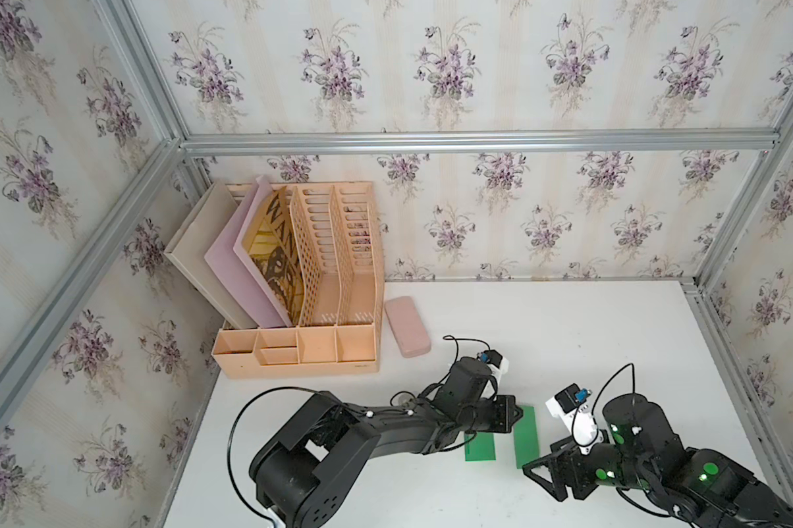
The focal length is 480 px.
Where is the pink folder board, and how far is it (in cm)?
(228, 249), 86.9 cm
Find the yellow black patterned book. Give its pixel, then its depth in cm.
(271, 243), 100.0 cm
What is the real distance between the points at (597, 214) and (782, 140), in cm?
38.1
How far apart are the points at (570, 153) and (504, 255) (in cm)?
29.2
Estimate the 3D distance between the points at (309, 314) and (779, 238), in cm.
103.6
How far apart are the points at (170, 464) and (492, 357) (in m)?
0.67
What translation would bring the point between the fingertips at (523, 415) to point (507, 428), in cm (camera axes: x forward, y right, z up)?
-10.4, -4.2, -0.3
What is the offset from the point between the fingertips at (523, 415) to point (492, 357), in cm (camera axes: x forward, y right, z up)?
-4.5, -6.3, 11.4
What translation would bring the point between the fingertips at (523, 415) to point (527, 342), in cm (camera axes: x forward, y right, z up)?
17.5, 3.3, 13.6
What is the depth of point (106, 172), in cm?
78.3
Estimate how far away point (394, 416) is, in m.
0.62
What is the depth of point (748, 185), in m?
1.06
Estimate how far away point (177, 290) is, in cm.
97.3
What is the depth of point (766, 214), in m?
1.05
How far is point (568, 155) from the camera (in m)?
1.04
